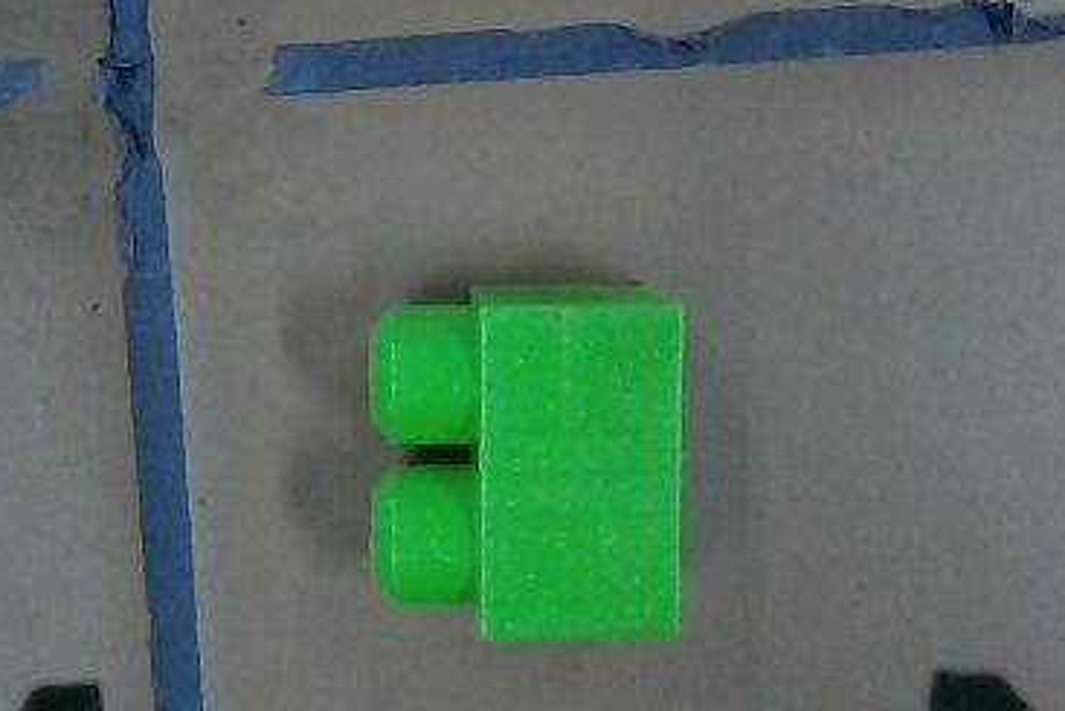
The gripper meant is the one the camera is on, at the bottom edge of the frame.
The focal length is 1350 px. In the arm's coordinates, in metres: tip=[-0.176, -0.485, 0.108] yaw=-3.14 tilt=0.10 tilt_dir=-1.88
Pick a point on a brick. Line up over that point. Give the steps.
Brick: pixel (535, 462)
Going straight down, the gripper lands at: (460, 529)
Error right in the image ≈ 0.013 m
Error up in the image ≈ 0.012 m
Image right, in the arm's axes = (cos(yaw), sin(yaw)) = (cos(-3.14), sin(-3.14)) = (-1.000, -0.002)
Image up, in the arm's axes = (-sin(yaw), cos(yaw)) = (0.002, -1.000)
Move = error right × image right + error up × image up = 0.013 × (-1.000, -0.002) + 0.012 × (0.002, -1.000) = (-0.013, -0.012) m
Goal = tip + move = (-0.176, -0.485) + (-0.013, -0.012) = (-0.189, -0.497) m
Length of the move = √((-0.013)² + (-0.012)²) = 0.018 m
Lined up before the move (within 0.02 m)? 0.018 < 0.02, so yes
